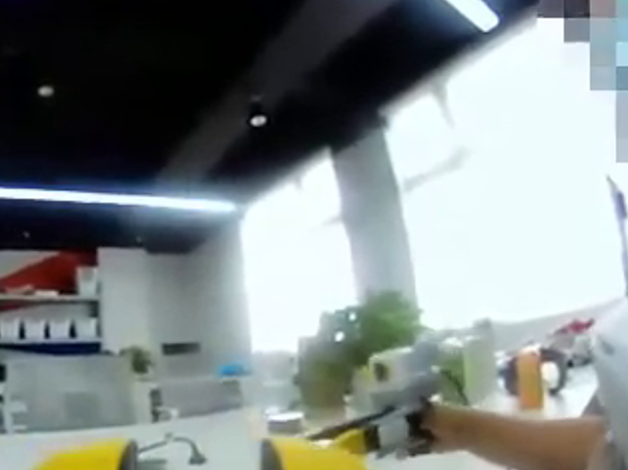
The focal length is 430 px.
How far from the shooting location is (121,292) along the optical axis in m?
5.119

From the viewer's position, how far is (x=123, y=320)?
16.303 ft

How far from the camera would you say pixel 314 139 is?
150.96 inches

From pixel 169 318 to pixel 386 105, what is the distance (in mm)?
3952

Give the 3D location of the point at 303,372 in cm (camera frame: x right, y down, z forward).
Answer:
(-2.0, 45.7, 135.6)

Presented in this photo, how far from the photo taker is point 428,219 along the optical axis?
9.963 ft

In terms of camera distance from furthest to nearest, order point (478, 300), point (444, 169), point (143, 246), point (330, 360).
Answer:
point (143, 246), point (444, 169), point (478, 300), point (330, 360)

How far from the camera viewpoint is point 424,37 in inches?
106.40

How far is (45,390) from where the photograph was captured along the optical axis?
4.446 ft

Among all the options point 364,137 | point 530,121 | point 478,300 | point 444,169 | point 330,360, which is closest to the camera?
point 330,360

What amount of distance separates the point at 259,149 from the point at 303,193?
66.7 cm

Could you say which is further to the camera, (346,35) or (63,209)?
(63,209)

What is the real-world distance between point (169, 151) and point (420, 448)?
359.4 centimetres

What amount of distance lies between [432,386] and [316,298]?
3.548 meters

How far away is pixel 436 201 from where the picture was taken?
299.8cm

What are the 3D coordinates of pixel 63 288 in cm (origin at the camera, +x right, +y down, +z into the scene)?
(-320.9, 68.3, 466.4)

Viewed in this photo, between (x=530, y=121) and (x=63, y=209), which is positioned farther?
(x=63, y=209)

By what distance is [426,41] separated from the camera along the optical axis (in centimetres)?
274.2

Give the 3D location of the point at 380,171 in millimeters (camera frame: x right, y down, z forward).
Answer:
(565, -519, 3441)

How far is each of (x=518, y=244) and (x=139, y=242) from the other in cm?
482.4

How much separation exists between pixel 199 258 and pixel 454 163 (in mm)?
4049

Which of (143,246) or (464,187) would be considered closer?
(464,187)

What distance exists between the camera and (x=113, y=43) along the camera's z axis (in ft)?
7.280
